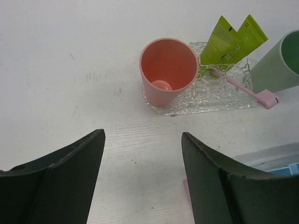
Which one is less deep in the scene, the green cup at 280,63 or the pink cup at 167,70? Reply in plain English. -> Looks like the green cup.
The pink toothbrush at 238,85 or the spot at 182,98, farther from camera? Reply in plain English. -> Probably the spot at 182,98.
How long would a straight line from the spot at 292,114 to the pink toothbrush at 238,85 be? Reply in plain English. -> approx 196 mm
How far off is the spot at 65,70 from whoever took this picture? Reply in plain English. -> Around 395 mm.
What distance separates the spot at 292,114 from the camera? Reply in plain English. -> 403 mm.
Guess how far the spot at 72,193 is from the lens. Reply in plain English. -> That's 91 mm.
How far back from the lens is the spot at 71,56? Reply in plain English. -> It's roughly 402 mm from the lens.
